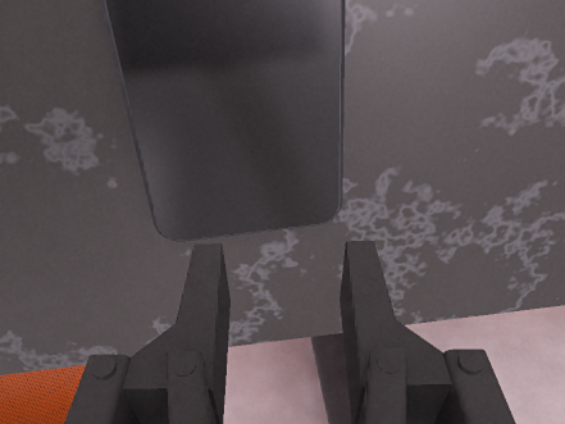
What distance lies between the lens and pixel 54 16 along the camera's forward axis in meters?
0.18

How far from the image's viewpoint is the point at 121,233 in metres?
0.24

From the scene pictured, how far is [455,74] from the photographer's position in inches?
8.37

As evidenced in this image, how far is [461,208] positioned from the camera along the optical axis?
25.1 centimetres

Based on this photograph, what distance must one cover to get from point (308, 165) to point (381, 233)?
0.185 feet

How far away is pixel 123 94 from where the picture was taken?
0.635ft

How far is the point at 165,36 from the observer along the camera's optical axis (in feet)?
0.60

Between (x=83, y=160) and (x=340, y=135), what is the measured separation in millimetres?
96

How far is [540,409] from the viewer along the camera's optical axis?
0.65 metres

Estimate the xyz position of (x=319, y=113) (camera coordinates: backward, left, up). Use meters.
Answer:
(-0.206, -0.013, 0.035)

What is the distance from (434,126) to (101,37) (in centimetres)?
12.7

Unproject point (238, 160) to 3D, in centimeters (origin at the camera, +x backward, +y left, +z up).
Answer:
(-21.3, 1.6, 1.9)

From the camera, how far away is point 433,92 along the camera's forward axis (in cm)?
21.6

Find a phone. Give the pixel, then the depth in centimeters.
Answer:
(232, 103), 19.9 centimeters
